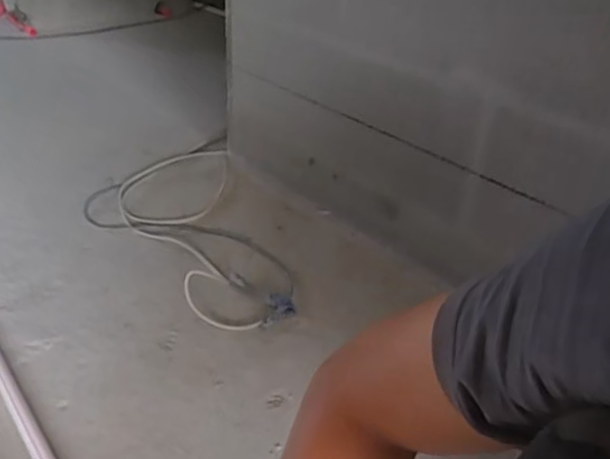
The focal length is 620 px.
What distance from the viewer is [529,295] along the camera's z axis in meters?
0.26

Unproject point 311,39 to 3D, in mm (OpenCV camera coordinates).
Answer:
(11, -317, 1039)

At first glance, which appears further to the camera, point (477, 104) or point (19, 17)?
point (19, 17)

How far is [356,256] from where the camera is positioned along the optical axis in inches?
41.79

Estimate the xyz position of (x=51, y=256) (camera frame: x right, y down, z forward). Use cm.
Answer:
(-42.2, 4.4, 103.7)

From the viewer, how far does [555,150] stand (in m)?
0.77

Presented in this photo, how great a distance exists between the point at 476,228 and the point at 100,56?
1404 mm

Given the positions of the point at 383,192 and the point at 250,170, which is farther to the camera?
the point at 250,170

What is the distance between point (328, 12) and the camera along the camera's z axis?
3.283 ft

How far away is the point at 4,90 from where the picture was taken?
1675 millimetres

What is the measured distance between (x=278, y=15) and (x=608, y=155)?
0.59 metres

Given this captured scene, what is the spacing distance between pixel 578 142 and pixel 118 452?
649mm

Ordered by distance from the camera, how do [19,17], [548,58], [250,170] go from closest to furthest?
[548,58], [250,170], [19,17]

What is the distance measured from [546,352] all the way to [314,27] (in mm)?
878

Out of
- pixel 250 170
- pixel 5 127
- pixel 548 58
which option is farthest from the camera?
pixel 5 127

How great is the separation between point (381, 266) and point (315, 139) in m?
0.26

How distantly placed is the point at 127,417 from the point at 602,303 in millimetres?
659

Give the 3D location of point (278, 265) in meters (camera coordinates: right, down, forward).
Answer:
(-0.045, 0.060, 1.044)

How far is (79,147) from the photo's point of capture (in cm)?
145.9

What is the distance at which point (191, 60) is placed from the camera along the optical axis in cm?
187.5

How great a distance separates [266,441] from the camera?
739mm

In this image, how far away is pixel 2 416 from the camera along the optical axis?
73.7cm

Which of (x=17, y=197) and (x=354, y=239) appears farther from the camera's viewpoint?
(x=17, y=197)
